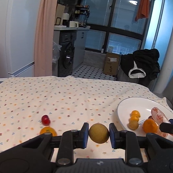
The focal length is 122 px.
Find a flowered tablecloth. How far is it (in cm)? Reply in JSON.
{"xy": [52, 95], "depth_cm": 38.1}
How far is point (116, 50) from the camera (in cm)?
265.5
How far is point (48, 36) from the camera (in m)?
1.03
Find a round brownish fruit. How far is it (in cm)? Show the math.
Position in the image: (98, 133)
Edge pixels: (90, 127), (108, 139)
Size in the image = √((108 − 90)² + (139 − 127)²) = 22 px
Real size ≈ 2.5 cm
Depth = focal length × real size ÷ size in the image = 122 × 2.5 ÷ 22 = 13.9 cm
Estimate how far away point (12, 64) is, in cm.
73.8
